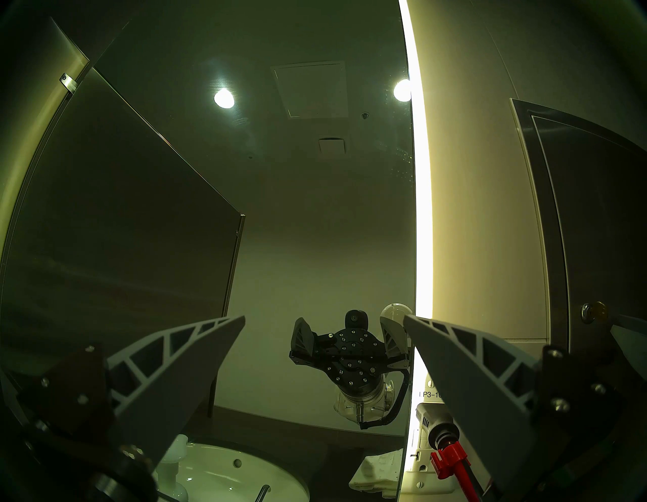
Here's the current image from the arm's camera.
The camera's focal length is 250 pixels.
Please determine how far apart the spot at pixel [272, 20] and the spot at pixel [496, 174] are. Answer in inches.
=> I'd say 52.0 inches.
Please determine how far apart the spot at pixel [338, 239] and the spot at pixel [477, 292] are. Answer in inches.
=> I'd say 50.4 inches.
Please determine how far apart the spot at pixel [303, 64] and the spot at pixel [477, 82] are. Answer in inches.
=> I'd say 44.6 inches.
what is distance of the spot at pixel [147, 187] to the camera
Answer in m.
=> Close to 0.464 meters.
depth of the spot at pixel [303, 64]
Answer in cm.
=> Roughly 112.9 centimeters from the viewpoint.
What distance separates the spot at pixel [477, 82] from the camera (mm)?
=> I'd estimate 297 millimeters.
